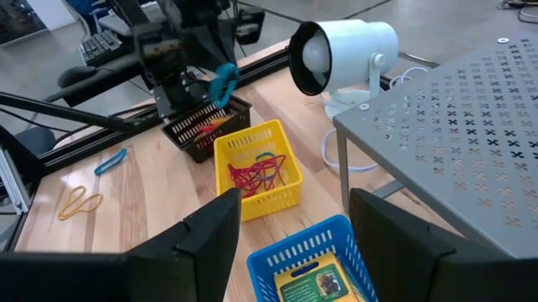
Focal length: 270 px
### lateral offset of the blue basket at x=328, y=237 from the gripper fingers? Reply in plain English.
54 mm to the right to line up with the blue basket.

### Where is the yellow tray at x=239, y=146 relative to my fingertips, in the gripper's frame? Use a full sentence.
Move 61 mm to the left, 101 mm down and 346 mm forward.

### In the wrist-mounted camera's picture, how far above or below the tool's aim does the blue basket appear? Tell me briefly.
Nudge it 138 mm down.

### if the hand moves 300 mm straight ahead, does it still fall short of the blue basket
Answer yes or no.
No

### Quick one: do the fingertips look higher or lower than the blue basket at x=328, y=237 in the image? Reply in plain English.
In the image, the fingertips appear higher than the blue basket at x=328, y=237.

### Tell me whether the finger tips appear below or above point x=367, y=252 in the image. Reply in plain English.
The finger tips appear above point x=367, y=252 in the image.

